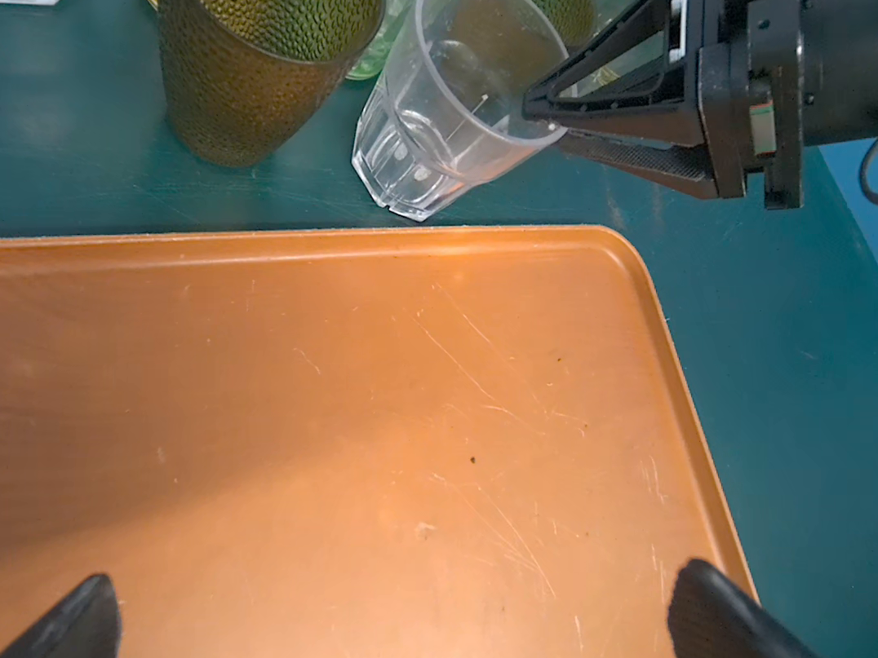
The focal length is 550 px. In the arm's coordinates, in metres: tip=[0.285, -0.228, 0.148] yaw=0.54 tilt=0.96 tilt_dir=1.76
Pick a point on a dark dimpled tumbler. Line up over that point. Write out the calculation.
Dark dimpled tumbler: pixel (265, 10)
Spot straight below the gripper: (229, 562)
Gap right in the image: about -0.017 m, ignoring height (the point only appears right of the landing spot because of the viewpoint)
Gap up in the image: about 0.204 m
Image right, in the arm's axes = (cos(yaw), sin(yaw)) = (cos(0.54), sin(0.54)) = (0.858, 0.514)
Image up, in the arm's axes = (-sin(yaw), cos(yaw)) = (-0.514, 0.858)
Move = gap right * image right + gap up * image up = -0.017 * (0.858, 0.514) + 0.204 * (-0.514, 0.858) = (-0.119, 0.166) m
Target = tip + move = (0.285, -0.228) + (-0.119, 0.166) = (0.166, -0.062) m
Distance to move = sqrt((-0.119)^2 + 0.166^2) = 0.204 m
Lined up already (within 0.02 m)? 0.204 >= 0.02, so no
